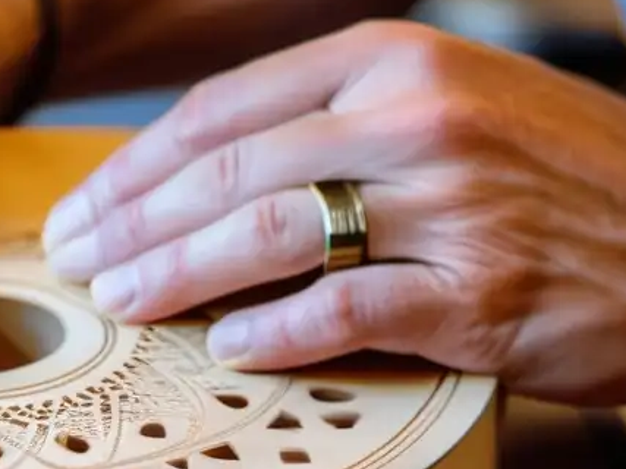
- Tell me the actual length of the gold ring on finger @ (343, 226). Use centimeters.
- 2.1 cm.
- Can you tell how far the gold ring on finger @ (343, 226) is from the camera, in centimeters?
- 65.7 cm.
